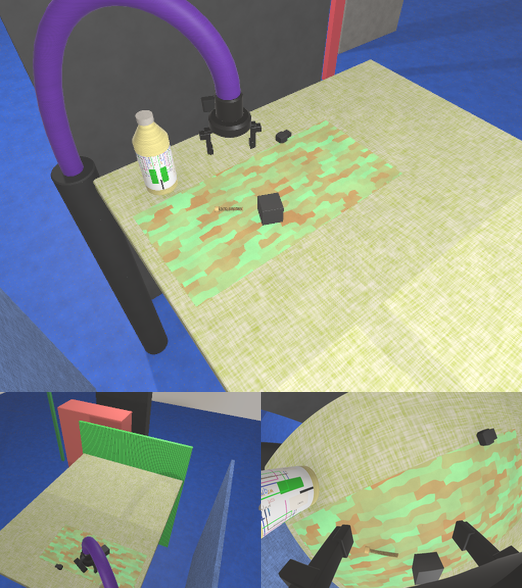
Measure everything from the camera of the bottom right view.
> Measured from the camera, is the bolt at [382, 552] farther than the plug at [486, 437]?
A) No
B) Yes
B
> Which lies at a shorter distance from the camera: the spot at [509, 518] or the spot at [435, 455]?
A) the spot at [435, 455]
B) the spot at [509, 518]
A
> camera to the cube at [426, 568] distance pls
A) 64 mm
B) 13 mm
C) 29 mm
D) 140 mm
D
> The spot at [429, 438] — depth?
A) 134 mm
B) 209 mm
A
